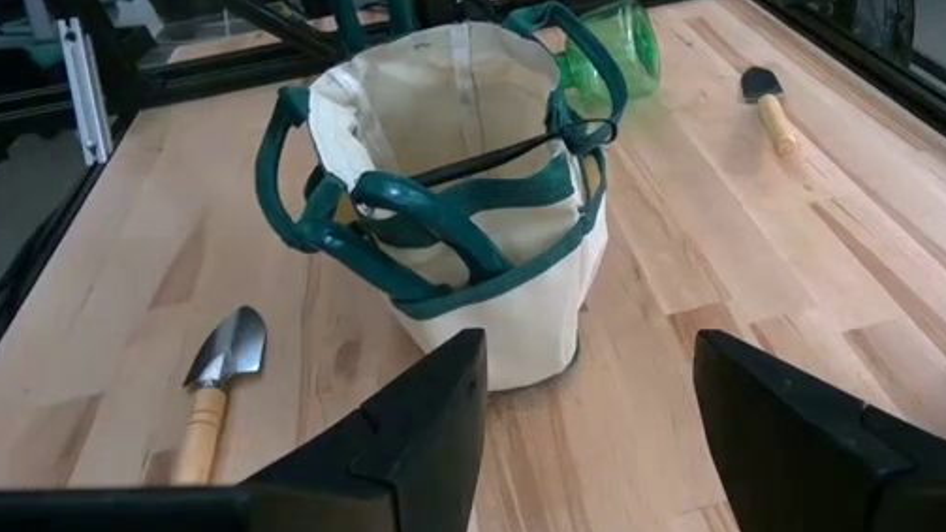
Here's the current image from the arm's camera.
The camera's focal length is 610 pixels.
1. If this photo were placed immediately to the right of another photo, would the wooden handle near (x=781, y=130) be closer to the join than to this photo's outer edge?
no
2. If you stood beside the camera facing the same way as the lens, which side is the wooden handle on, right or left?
right
